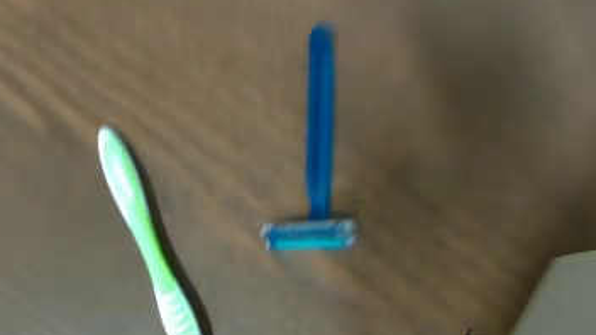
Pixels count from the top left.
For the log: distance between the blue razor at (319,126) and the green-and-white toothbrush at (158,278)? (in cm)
Estimated: 10.5 centimetres.
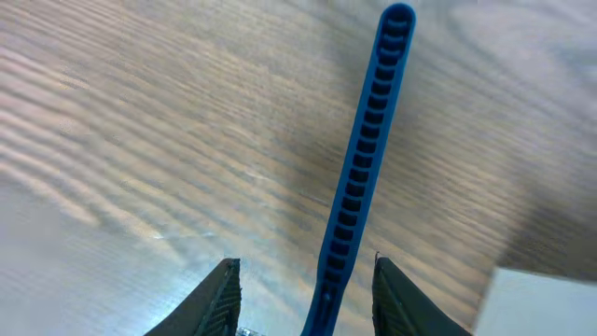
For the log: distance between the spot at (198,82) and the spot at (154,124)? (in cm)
Estimated: 4.1 centimetres.
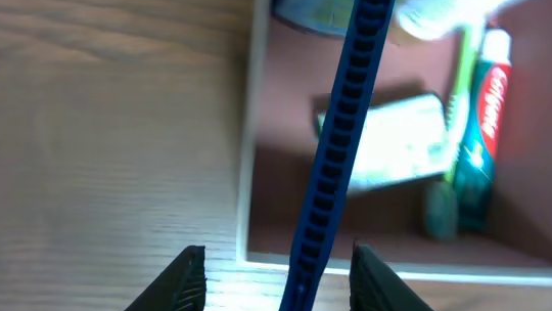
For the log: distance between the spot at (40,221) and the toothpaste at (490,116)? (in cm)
Estimated: 32.7 centimetres.
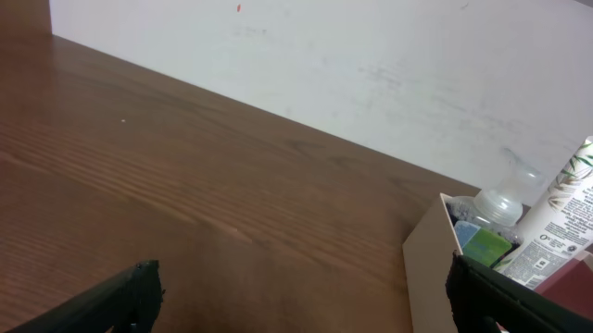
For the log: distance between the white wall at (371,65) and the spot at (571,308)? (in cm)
Estimated: 44.1 centimetres.
